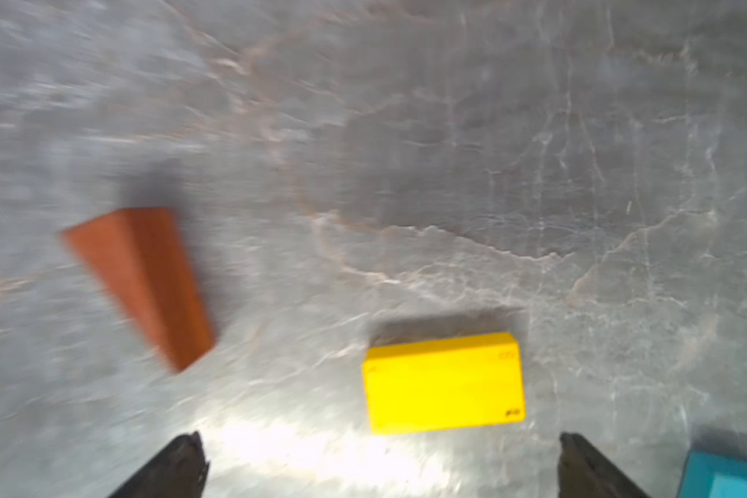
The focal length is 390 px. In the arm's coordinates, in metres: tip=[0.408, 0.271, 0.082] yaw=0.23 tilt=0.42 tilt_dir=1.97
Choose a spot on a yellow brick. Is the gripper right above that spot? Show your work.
Yellow brick: pixel (444, 381)
Where the gripper would land: (383, 375)
Error right in the picture: about 0.022 m
Error up in the picture: about -0.001 m
Picture right, in the arm's axes = (cos(yaw), sin(yaw)) = (cos(0.23), sin(0.23)) = (0.974, 0.228)
Picture up, in the arm's axes = (-sin(yaw), cos(yaw)) = (-0.228, 0.974)
Move = error right * picture right + error up * picture up = 0.022 * (0.974, 0.228) + (-0.001) * (-0.228, 0.974) = (0.022, 0.004) m
Goal = tip + move = (0.408, 0.271) + (0.022, 0.004) = (0.430, 0.275) m
Length of the move = sqrt(0.022^2 + 0.004^2) = 0.022 m
Lined up (within 0.02 m)? 0.022 >= 0.02, so no
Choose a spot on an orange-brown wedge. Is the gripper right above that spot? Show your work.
Orange-brown wedge: pixel (145, 280)
Where the gripper would land: (383, 375)
Error right in the picture: about -0.087 m
Error up in the picture: about 0.034 m
Picture right, in the arm's axes = (cos(yaw), sin(yaw)) = (cos(0.23), sin(0.23)) = (0.974, 0.228)
Picture up, in the arm's axes = (-sin(yaw), cos(yaw)) = (-0.228, 0.974)
Move = error right * picture right + error up * picture up = -0.087 * (0.974, 0.228) + 0.034 * (-0.228, 0.974) = (-0.092, 0.013) m
Goal = tip + move = (0.408, 0.271) + (-0.092, 0.013) = (0.316, 0.284) m
Length of the move = sqrt((-0.092)^2 + 0.013^2) = 0.093 m
Lined up (within 0.02 m)? 0.093 >= 0.02, so no
